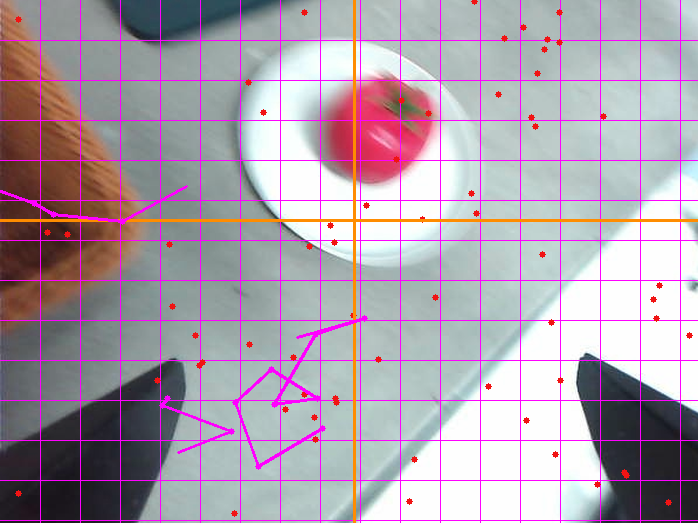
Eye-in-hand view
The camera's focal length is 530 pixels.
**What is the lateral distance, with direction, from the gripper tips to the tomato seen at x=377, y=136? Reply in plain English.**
The TCP must translate sideways to align with the tomato seen at x=377, y=136, by 0.5cm left.

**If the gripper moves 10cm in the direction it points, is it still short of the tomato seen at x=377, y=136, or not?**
Yes

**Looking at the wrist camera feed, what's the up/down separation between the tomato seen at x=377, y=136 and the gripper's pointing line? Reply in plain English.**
Looking through the wrist camera, the vertical separation between the gripper's forward line and the tomato seen at x=377, y=136 is 1.1cm up.

